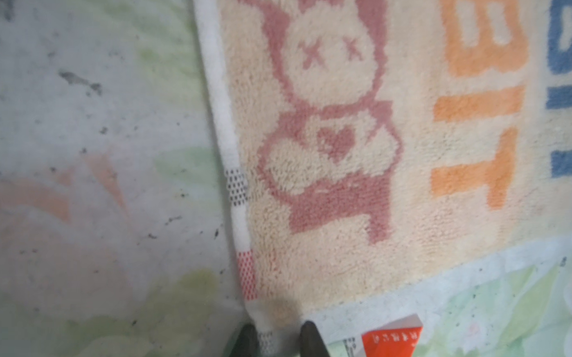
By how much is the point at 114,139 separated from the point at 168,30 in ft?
0.101

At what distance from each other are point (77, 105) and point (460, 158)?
12.6 centimetres

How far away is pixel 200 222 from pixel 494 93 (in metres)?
0.118

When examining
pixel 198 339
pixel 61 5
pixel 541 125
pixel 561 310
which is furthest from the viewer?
pixel 561 310

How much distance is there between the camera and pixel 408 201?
104 mm

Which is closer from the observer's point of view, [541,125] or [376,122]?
[376,122]

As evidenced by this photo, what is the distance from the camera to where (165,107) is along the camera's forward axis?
7.6 cm

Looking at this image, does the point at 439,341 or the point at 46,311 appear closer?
the point at 46,311

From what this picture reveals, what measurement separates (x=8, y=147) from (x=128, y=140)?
2.6 centimetres

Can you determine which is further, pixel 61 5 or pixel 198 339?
pixel 198 339

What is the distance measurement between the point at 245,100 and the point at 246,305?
0.205 ft

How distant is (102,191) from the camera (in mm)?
74

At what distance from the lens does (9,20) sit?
0.062 m

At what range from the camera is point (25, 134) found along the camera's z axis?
0.217 ft

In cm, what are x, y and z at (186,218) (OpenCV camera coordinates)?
(-3.0, 1.1, 8.2)

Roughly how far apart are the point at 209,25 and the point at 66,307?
0.083 m

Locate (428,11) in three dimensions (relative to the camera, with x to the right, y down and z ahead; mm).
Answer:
(48, -52, 95)

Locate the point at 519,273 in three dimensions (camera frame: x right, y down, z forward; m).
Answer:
(0.120, 0.046, 0.143)

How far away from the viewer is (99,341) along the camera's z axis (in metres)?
0.079

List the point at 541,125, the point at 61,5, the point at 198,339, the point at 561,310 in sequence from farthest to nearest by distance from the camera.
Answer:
the point at 561,310
the point at 541,125
the point at 198,339
the point at 61,5

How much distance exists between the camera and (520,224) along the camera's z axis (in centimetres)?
13.1

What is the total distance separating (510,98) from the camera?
112 millimetres

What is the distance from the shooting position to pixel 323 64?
8.6 centimetres
